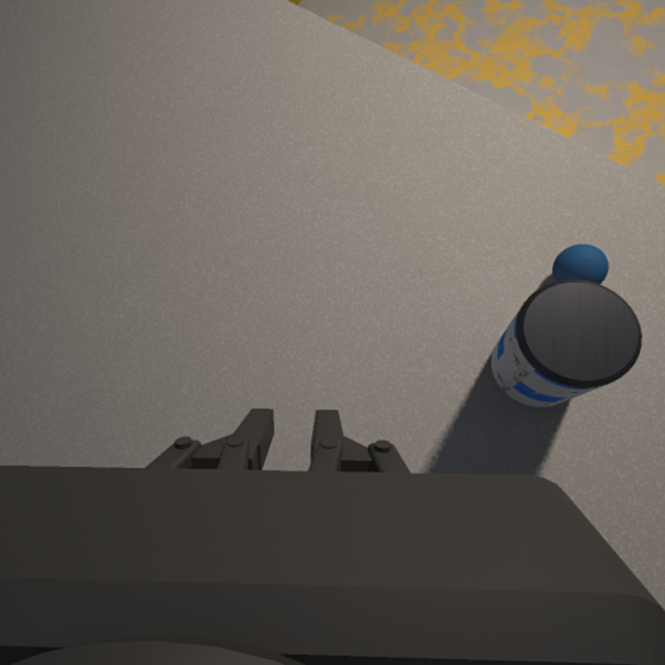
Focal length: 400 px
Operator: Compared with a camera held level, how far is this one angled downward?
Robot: around 69 deg
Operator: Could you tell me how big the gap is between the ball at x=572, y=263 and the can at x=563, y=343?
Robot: around 3.4 centimeters
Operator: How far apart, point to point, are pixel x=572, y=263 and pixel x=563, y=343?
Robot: around 12.1 centimeters
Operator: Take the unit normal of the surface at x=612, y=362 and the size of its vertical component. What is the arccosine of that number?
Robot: around 0 deg
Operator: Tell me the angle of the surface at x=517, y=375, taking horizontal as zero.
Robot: around 90 deg
